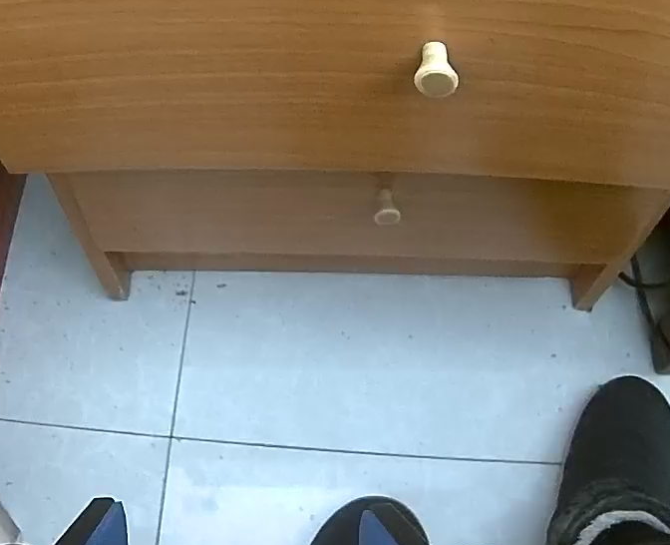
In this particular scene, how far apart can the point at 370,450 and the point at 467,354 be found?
0.11 meters

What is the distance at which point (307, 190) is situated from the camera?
1.388 feet

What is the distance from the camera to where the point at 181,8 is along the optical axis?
23.6 centimetres

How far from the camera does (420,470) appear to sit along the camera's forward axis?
0.53 meters

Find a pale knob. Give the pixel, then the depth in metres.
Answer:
(436, 69), 0.246 metres

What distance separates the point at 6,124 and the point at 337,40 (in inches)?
5.55

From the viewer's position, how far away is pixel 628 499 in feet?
1.39

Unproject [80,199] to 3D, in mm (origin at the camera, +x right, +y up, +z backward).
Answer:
(-152, 46, -431)

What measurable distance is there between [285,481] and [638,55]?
0.39 meters

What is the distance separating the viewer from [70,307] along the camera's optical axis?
575 mm

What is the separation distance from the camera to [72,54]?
0.25 m

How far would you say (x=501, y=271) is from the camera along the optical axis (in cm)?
59.3

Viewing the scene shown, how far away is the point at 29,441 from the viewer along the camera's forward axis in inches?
20.69

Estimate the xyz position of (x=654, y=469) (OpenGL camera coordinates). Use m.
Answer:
(0.228, -0.132, -0.478)

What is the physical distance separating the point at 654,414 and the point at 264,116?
1.261 ft

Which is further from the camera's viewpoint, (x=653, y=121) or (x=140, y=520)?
(x=140, y=520)

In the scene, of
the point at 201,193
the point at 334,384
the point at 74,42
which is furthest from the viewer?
the point at 334,384
